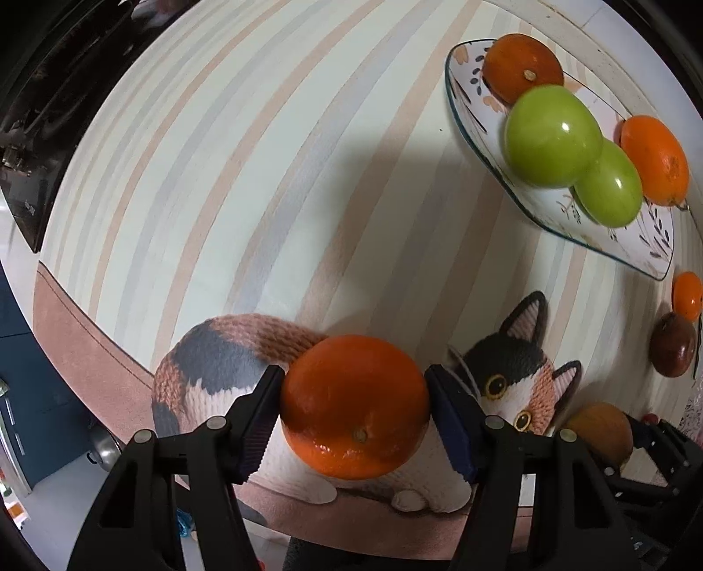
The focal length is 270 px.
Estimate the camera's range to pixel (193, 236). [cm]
Approximately 13.0 cm.

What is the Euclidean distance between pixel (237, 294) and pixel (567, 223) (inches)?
The distance is about 7.5 in.

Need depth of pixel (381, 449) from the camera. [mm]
84 mm, roughly.

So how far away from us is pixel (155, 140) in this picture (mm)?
Its depth is about 127 mm.

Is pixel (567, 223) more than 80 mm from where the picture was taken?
Yep

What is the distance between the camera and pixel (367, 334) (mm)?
The depth is 133 mm.

